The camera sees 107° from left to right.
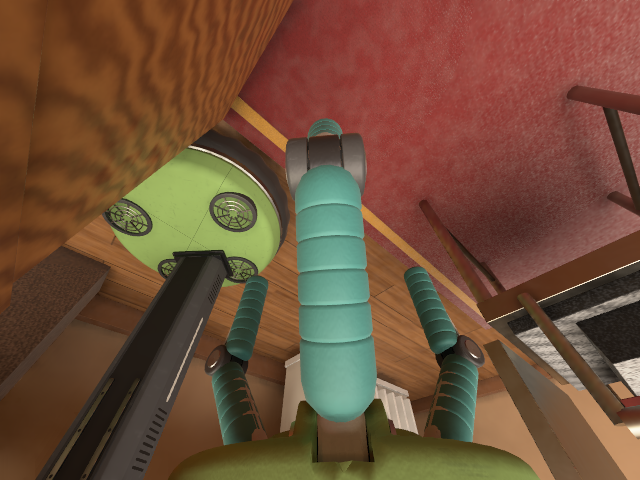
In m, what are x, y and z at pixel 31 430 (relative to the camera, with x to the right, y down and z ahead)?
(-1.209, 0.798, 1.001)

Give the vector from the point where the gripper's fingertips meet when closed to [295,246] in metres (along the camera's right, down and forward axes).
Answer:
(-0.120, 0.028, 0.975)

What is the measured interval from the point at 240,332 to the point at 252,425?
0.143 ft

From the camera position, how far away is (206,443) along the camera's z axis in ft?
4.464

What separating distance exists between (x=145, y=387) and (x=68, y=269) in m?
0.982

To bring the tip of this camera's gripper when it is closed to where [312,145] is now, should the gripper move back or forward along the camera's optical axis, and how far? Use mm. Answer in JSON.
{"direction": "back", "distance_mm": 85}

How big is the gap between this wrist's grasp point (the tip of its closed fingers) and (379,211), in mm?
861

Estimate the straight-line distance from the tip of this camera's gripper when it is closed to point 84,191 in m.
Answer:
0.273

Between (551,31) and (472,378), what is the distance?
94.3 cm

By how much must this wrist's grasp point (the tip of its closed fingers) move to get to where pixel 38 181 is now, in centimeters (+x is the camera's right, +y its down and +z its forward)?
(-21.0, -4.4, 4.0)

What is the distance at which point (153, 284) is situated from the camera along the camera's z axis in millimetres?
1281

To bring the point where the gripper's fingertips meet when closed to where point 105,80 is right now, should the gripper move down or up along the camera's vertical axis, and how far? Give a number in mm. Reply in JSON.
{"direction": "up", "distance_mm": 115}

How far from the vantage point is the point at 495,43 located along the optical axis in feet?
2.050

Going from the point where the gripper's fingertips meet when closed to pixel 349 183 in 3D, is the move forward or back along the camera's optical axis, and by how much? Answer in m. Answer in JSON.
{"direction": "back", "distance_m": 0.087}

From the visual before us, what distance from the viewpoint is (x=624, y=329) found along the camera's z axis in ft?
1.405

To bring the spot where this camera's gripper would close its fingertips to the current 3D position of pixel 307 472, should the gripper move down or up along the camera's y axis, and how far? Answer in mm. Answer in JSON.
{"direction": "down", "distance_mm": 30}

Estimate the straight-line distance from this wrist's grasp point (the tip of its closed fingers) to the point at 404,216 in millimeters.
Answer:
907

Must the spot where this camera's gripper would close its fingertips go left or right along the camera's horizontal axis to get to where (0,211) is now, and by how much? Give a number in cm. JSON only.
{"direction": "left", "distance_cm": 19.7}

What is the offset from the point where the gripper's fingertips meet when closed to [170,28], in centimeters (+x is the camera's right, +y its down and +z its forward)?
(-13.2, -17.9, 6.7)

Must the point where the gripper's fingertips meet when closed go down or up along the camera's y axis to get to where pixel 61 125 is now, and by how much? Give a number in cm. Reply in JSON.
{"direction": "up", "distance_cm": 7.8}
